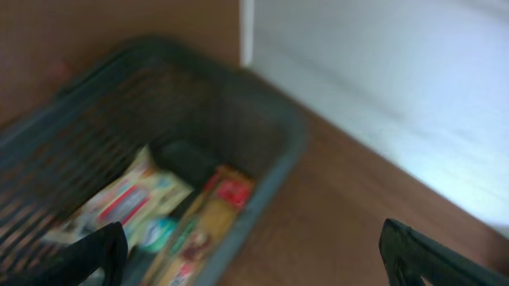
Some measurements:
The grey bin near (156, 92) lies roughly 41.6 cm from the fingertips.
